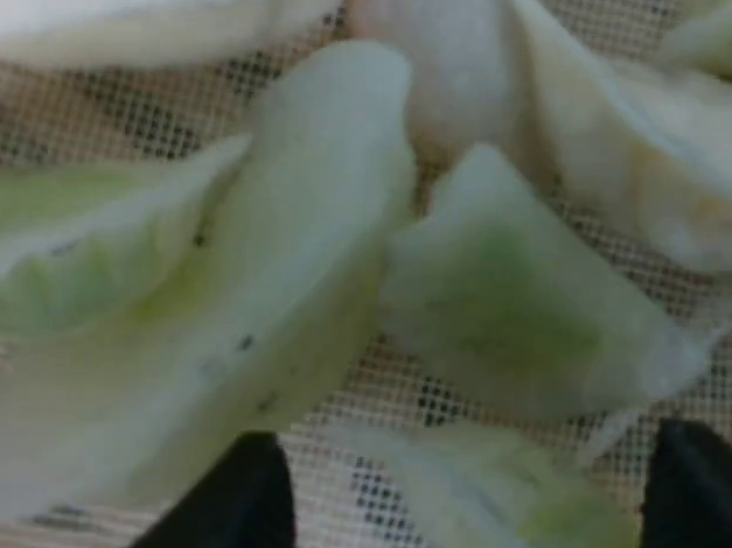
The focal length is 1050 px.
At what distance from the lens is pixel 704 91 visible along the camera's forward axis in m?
0.11

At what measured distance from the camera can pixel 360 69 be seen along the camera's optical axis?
10.9cm

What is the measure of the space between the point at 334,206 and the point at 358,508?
0.123 feet

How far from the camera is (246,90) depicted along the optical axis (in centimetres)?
11.8

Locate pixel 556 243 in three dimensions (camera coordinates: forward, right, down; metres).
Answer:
(0.114, 0.021, -0.003)

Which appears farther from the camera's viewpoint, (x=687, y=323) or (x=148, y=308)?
(x=687, y=323)

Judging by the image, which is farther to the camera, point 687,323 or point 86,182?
point 687,323

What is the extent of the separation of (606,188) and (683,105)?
12 millimetres

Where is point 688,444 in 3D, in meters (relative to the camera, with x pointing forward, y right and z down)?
(0.106, 0.033, 0.017)

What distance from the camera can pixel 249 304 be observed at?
103 mm

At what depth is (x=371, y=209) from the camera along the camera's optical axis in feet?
0.35

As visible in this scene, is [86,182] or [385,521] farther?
[385,521]

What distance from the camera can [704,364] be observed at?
125 millimetres

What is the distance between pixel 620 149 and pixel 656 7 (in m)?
0.02

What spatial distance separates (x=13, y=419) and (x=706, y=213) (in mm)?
75

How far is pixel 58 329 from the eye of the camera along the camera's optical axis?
103 millimetres

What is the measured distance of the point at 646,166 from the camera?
0.11 metres

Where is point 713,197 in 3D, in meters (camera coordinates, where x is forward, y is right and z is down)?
(0.111, 0.038, -0.008)

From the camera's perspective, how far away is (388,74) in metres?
0.11

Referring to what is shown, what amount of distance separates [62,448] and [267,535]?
0.02m

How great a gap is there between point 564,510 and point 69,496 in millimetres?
51
